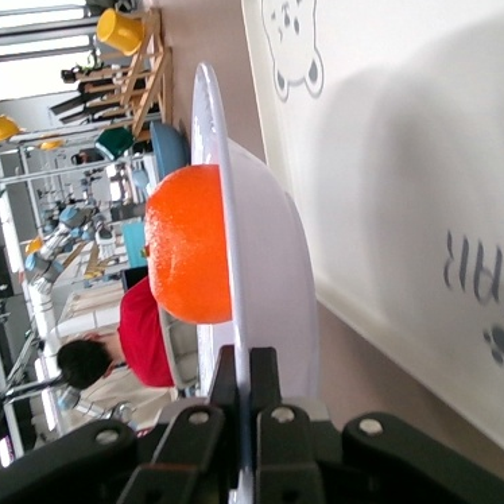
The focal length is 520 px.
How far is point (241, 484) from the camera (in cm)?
13.2
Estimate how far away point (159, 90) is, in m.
1.157
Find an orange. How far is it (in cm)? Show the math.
Pixel: (189, 268)
Endpoints: (180, 169), (192, 322)
Span in pixels = √((192 - 180)² + (322 - 169)²) = 153 px
Physical span ≈ 6.2 cm
Depth = focal length · physical span / span in pixels = 520 · 6.2 / 153 = 21.1 cm
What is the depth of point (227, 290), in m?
0.195
